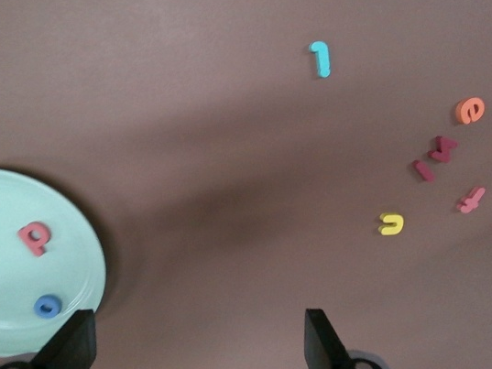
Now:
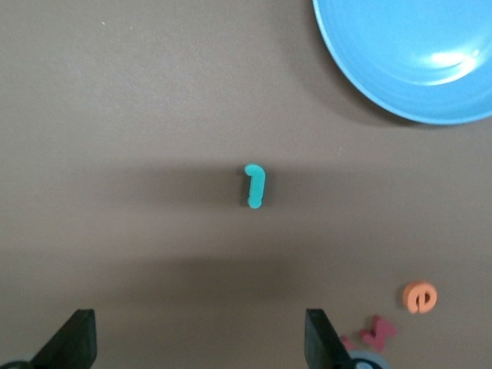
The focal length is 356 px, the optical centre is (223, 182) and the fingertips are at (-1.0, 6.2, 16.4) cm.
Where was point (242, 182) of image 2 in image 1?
[310, 59]
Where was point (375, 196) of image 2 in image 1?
[416, 38]
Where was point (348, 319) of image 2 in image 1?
[417, 146]
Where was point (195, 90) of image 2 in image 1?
out of view
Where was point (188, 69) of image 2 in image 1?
out of view
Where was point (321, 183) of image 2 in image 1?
[371, 41]
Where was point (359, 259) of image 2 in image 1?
[415, 94]
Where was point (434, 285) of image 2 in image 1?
[480, 96]
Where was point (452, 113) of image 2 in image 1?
out of view
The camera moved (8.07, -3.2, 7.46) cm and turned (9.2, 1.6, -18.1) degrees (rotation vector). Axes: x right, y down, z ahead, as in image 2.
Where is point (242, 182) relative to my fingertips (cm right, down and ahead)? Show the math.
In image 1: (310, 59)
Lens distortion: small
Corrected for the turn = (310, 59) rotated by (-9.2, -1.6, 18.1) degrees = (321, 150)
Parallax in x = 321 - 242 = 79 px
Pixels from centre = 321 - 223 = 98 px
Depth = (focal length * move right - pixels from centre * move ahead) / parallax = (356 * 8.07 - 98 * 7.46) / 79 = (2872.92 - 731.08) / 79 = 2141.84 / 79 = 27.1 cm
Right of the camera = (x - centre x) * depth / focal length = (242 - 223) * 27.1 / 356 = 1.4 cm
Down from the camera = (y - centre y) * depth / focal length = (182 - 182) * 27.1 / 356 = 0.0 cm
From the fingertips = (right, down, depth) - fingertips = (1.4, 0.0, 27.1) - (-1.0, 6.2, 16.4) = (2.4, -6.2, 10.7) cm
Between the fingers? no
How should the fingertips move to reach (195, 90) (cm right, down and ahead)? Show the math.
In image 1: out of view, so can't triangulate
Depth: about 25.9 cm
Right of the camera = (x - centre x) * depth / focal length = (195 - 223) * 25.9 / 356 = -2.0 cm
Down from the camera = (y - centre y) * depth / focal length = (90 - 182) * 25.9 / 356 = -6.7 cm
From the fingertips = (right, down, depth) - fingertips = (-2.0, -6.7, 25.9) - (-1.0, 6.2, 16.4) = (-1.0, -12.9, 9.5) cm
Between the fingers? no
